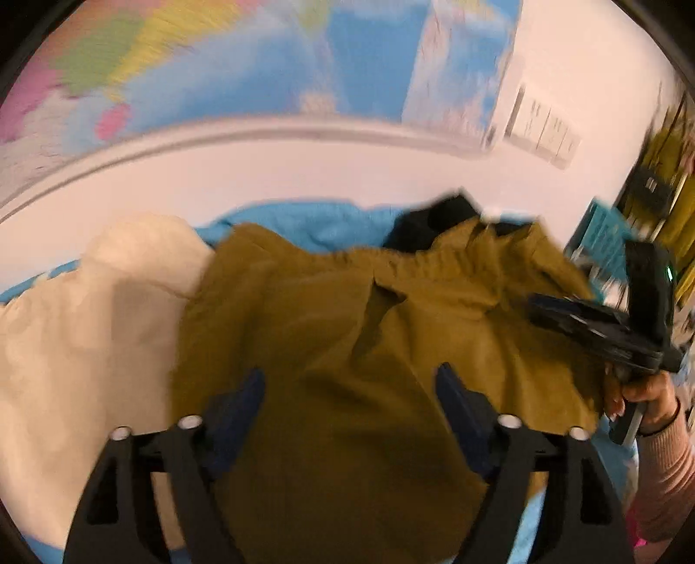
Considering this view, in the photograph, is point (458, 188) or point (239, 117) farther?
point (458, 188)

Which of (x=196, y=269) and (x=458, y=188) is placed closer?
(x=196, y=269)

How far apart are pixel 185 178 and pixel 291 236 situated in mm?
133

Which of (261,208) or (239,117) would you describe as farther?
(261,208)

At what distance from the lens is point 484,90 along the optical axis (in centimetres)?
22.1

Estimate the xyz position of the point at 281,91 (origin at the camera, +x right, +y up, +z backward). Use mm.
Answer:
(-58, 175, -177)

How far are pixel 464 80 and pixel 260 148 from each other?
24.0cm

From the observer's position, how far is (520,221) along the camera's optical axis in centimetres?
41.5

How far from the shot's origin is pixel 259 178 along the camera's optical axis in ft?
0.80

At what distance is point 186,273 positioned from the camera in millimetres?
183

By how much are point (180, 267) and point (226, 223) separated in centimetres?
9.9

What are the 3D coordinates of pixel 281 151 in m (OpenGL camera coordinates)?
(-0.065, 0.139, -0.229)

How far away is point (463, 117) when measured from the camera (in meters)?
0.25

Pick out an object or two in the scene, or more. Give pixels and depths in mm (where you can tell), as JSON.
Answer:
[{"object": "bright blue bedsheet", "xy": [313, 221], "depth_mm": 289}, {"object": "cream-coloured cloth", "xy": [78, 339]}, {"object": "rumpled olive-green fabric garment", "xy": [348, 347]}, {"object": "white wall", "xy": [578, 65]}]

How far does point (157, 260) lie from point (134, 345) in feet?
0.25

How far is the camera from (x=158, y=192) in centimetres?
20.3

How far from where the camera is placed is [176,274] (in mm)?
177

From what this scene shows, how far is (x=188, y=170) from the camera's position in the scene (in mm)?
203
